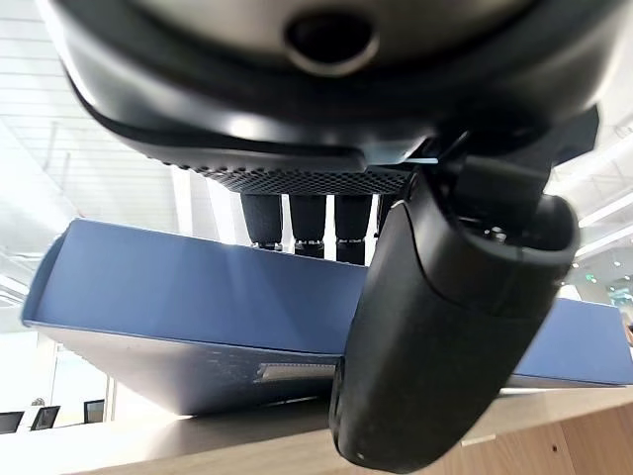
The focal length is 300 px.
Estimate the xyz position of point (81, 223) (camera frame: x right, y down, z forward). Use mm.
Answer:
(-77, -8, 93)

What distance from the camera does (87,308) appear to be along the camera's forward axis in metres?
0.086

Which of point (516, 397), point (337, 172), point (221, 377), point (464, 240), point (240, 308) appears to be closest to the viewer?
point (464, 240)

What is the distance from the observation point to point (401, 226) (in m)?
0.064

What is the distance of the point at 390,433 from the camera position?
0.254ft

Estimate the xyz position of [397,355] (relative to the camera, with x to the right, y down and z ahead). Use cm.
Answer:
(1.5, 2.4, 6.9)

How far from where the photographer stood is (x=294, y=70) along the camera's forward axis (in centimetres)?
5.2

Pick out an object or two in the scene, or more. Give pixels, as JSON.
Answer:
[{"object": "folder", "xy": [178, 288]}]

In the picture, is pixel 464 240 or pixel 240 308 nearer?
pixel 464 240

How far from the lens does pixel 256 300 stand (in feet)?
0.325

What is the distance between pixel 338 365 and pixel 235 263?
0.048 meters

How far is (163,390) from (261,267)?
97 mm

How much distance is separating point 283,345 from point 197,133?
0.065 metres

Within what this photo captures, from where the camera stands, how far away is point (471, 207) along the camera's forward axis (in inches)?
2.23

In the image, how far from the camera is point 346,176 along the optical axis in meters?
0.079

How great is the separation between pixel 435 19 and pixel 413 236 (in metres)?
0.036

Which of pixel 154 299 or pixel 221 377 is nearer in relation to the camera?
pixel 154 299

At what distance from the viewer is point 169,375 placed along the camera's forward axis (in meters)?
0.125
